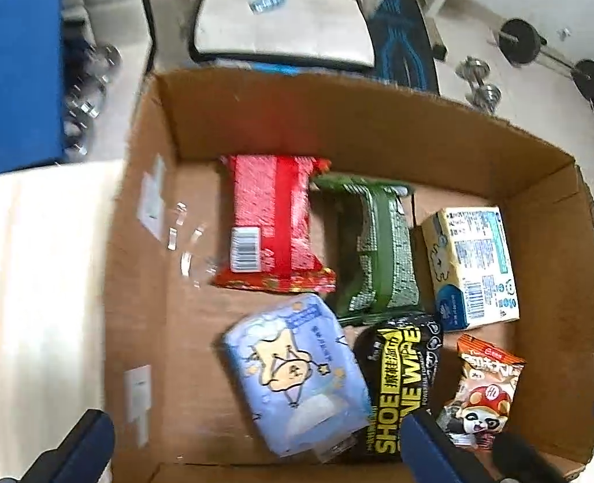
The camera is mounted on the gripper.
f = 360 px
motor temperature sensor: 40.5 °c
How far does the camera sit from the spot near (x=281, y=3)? 69.0cm
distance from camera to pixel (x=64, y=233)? 22.8cm
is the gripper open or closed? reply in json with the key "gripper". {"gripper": "open"}
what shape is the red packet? it's roughly rectangular.
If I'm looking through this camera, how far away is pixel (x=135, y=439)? 14.4cm
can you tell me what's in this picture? a robot gripper is reaching over an open cardboard box holding several colourful packets and a small carton, with some dumbbells and a barbell on the floor behind it.
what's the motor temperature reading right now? the motor temperature is 40.5 °c.
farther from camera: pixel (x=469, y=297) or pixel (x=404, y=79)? Pixel (x=404, y=79)
